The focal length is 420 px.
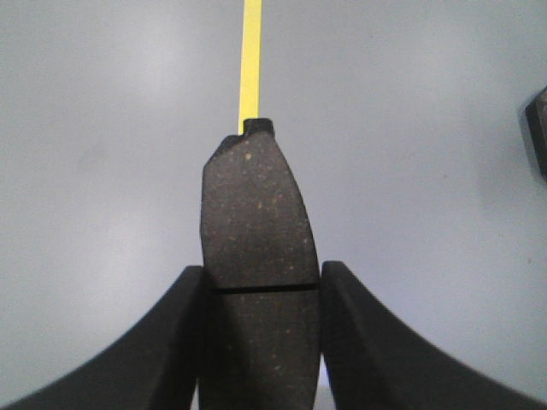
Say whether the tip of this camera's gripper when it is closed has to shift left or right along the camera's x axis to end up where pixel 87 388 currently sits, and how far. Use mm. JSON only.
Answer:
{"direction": "left", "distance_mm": 26}

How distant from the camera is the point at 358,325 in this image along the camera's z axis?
0.276 ft

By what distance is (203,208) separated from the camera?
0.402 ft

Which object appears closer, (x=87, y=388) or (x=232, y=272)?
(x=87, y=388)

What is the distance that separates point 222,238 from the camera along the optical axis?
0.389ft

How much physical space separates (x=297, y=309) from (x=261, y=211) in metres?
0.029

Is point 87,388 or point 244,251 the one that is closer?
point 87,388

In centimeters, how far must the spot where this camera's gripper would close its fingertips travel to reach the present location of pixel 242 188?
3.1

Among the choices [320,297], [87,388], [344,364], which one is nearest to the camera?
[87,388]

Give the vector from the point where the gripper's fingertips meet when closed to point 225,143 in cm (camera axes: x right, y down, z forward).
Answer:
(-1.2, -4.4, 1.2)

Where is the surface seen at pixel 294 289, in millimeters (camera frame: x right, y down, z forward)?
(8, 27, 115)

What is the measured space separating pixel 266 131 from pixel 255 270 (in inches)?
1.81

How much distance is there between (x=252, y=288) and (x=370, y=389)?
47 millimetres

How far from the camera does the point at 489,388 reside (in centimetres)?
6.3

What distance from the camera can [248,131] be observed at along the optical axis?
13.5 centimetres

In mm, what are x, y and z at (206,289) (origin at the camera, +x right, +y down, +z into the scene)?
(-15, 26, 108)

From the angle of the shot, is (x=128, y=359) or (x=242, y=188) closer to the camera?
(x=128, y=359)

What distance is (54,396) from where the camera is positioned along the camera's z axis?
0.061 meters

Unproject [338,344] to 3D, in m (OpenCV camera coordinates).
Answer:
(0.017, 0.036, 0.098)

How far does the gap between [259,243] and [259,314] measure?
0.019 m

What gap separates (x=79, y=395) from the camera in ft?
0.199

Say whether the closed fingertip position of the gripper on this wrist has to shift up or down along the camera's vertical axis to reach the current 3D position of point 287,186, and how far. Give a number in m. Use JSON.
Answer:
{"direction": "up", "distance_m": 0.031}

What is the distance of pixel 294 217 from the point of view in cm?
11.8

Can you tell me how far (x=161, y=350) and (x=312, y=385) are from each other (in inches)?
2.01

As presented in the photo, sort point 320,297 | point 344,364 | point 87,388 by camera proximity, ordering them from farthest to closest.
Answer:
point 320,297, point 344,364, point 87,388

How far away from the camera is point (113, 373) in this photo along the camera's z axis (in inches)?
2.66
